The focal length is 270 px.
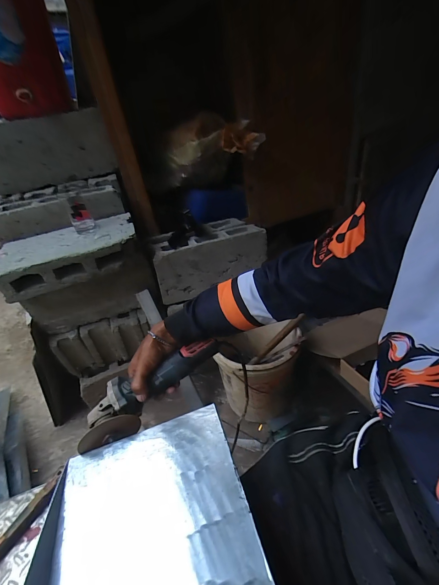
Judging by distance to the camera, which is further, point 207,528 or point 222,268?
point 222,268

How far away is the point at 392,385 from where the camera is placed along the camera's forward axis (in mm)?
274

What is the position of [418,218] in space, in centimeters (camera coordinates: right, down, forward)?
(15.7, -5.9, 21.5)

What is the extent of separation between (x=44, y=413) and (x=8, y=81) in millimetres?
1188

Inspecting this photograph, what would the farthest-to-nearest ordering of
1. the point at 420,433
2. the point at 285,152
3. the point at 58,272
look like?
1. the point at 285,152
2. the point at 58,272
3. the point at 420,433

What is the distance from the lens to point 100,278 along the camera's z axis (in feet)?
2.700

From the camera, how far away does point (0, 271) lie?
714mm

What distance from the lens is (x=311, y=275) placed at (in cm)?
34.6

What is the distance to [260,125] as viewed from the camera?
3.290ft

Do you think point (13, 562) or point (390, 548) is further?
point (13, 562)

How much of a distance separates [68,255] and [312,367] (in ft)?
2.880

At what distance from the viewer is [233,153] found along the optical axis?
95.4 centimetres

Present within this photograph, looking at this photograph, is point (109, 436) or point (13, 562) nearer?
point (109, 436)

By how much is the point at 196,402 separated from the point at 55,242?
2.491 feet

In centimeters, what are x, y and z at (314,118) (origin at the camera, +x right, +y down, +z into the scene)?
(39.8, -73.2, 114.5)

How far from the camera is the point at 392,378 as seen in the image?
270 millimetres

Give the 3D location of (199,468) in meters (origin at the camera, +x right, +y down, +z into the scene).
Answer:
(-0.029, 0.259, 0.400)

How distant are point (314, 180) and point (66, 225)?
102.5cm

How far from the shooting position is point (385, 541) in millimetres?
250

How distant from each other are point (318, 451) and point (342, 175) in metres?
1.211

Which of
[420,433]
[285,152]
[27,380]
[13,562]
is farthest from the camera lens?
[27,380]

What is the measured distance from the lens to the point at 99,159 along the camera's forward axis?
93.1cm

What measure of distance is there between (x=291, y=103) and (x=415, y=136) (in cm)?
62.0
